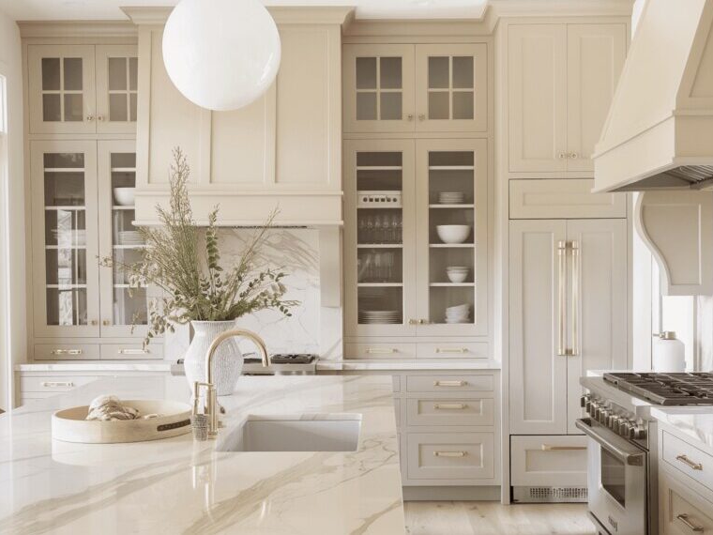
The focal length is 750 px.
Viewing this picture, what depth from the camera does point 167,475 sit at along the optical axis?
166cm

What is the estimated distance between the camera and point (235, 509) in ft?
4.67

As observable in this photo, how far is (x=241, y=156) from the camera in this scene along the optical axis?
14.3 feet

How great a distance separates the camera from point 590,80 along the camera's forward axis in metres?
4.30

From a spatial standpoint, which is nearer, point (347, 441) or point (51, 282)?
point (347, 441)

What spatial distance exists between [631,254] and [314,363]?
1.92m

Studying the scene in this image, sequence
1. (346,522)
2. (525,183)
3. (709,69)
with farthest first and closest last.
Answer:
(525,183) → (709,69) → (346,522)

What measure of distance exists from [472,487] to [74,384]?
2.40 meters

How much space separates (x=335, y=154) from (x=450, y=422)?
66.4 inches

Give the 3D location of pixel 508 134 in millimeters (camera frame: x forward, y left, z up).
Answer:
(4295, -865, 758)

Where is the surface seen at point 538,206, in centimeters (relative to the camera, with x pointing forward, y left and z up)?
(429, -103, 34)

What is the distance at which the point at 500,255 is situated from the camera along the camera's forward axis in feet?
14.2

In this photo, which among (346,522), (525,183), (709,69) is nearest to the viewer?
(346,522)

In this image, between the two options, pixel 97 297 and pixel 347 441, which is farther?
pixel 97 297

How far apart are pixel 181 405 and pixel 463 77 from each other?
311 cm

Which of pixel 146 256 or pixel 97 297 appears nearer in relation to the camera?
pixel 146 256

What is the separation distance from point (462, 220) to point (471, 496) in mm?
1652

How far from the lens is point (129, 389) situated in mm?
2862

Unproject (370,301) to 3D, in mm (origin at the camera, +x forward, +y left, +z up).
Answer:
(4664, -84, -212)

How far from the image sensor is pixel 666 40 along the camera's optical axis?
8.58 ft

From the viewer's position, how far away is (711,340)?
130 inches

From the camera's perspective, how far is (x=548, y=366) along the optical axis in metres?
4.29

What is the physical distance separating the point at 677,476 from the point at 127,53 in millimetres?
3892
